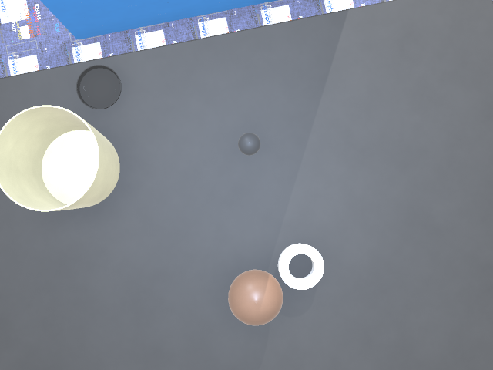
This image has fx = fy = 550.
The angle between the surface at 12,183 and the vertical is 2 deg.
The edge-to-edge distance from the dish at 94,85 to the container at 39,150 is 1.0 inches.
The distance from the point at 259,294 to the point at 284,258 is 2.7 inches.
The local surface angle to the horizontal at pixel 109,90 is 0 deg.
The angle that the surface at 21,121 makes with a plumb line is 2 deg.
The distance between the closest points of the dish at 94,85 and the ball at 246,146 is 6.4 inches.
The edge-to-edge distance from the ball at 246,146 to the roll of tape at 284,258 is 4.9 inches.
